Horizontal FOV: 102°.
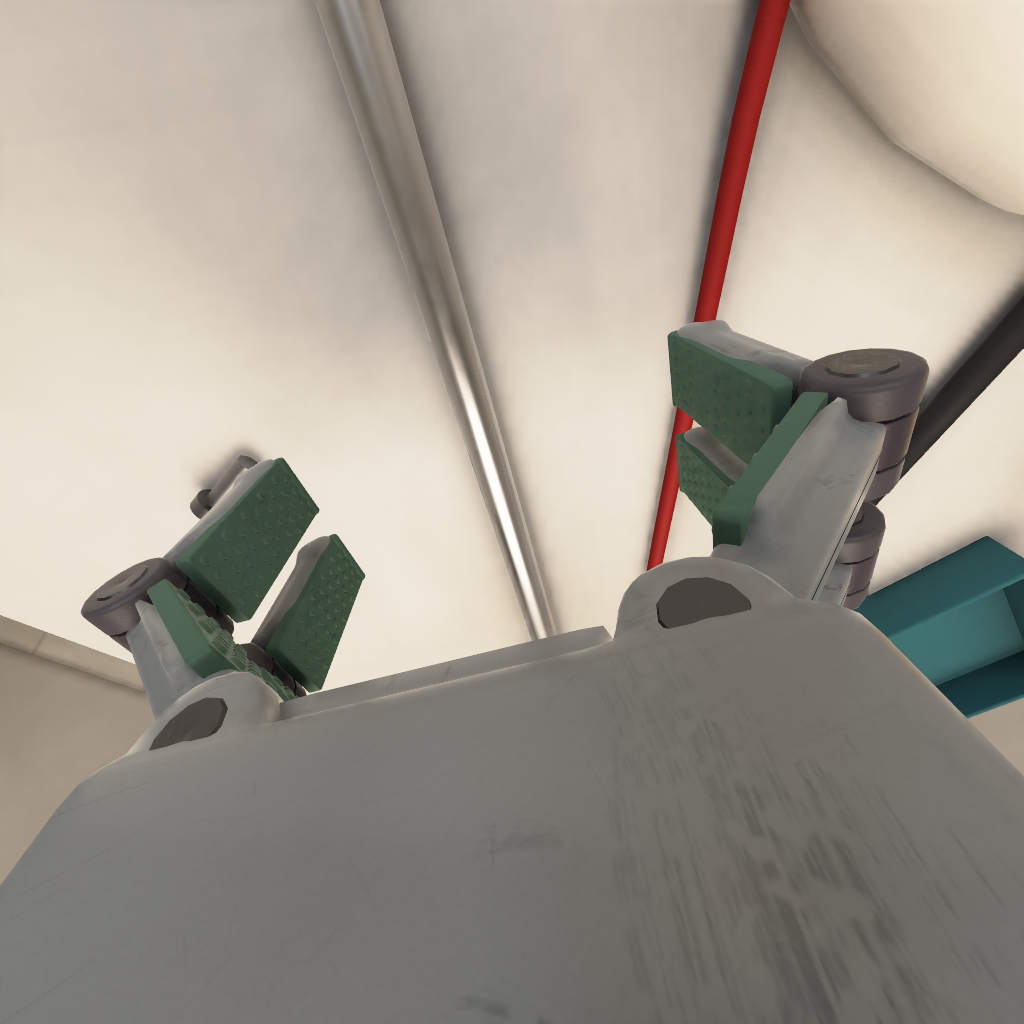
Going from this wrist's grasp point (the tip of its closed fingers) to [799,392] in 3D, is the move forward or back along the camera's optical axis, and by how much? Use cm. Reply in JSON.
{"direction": "back", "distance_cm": 5.9}

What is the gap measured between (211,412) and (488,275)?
4.99 inches

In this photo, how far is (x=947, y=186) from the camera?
0.461ft

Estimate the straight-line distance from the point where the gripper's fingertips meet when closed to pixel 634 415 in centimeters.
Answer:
8.6

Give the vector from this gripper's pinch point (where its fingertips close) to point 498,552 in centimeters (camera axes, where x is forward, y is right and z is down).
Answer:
(9.4, -0.1, 3.4)

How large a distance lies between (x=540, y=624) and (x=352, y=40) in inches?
9.15

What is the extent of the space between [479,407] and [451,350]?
0.92 inches

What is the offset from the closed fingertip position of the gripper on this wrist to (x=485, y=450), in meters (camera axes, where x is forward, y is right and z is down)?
(0.043, -0.005, -0.013)

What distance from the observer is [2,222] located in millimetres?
133

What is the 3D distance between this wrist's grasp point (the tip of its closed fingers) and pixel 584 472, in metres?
0.080

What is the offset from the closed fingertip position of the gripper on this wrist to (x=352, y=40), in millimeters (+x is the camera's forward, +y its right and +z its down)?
(-24, -34, -107)

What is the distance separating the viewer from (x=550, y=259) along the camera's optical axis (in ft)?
0.481

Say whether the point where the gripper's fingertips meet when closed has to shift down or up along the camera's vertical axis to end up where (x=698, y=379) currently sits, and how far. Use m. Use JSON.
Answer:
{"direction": "up", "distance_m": 0.019}

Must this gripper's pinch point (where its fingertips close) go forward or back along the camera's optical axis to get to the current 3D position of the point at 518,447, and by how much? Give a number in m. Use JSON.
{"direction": "forward", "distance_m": 0.059}

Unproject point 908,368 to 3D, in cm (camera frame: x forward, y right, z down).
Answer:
(6.0, 5.8, -2.1)

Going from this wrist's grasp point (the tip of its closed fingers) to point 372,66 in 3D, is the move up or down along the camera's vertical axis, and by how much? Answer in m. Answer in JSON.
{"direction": "up", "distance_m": 0.104}

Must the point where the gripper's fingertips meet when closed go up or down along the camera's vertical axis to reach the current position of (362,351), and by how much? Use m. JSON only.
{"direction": "up", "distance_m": 0.051}

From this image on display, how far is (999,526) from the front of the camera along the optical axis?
231mm

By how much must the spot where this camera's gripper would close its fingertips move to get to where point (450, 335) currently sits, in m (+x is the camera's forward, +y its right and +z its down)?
(0.017, -0.016, -0.050)

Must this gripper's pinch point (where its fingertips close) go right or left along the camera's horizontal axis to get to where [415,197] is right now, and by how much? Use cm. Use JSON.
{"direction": "left", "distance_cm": 2.3}
